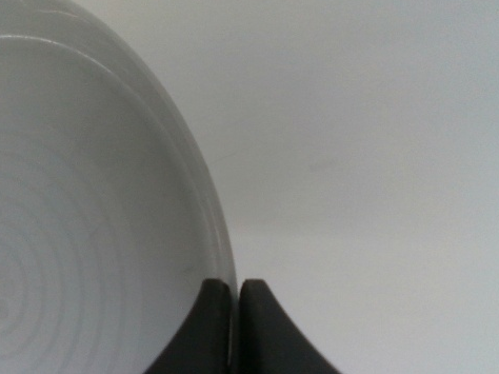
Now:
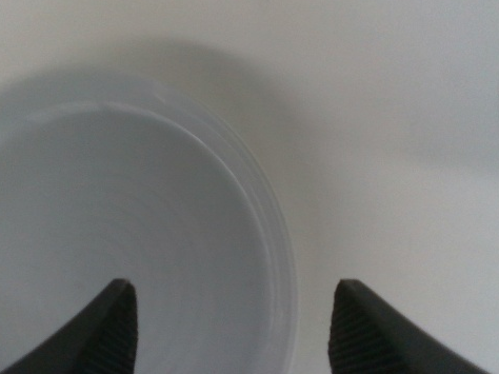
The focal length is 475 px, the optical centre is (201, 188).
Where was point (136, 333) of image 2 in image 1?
on the gripper
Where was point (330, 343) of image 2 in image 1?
on the gripper
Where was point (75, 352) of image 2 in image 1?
on the gripper
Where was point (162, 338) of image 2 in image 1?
out of view
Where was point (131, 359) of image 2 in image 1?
on the gripper
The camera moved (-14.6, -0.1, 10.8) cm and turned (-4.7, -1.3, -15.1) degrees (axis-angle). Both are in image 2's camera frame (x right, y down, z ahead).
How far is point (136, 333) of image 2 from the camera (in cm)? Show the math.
Same point in image 1: it moves with the camera, so can't triangulate
Depth by eye: about 11.7 cm
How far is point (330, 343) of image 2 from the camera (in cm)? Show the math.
Same point in image 1: it moves with the camera, so can't triangulate
Depth by eye: about 11.8 cm
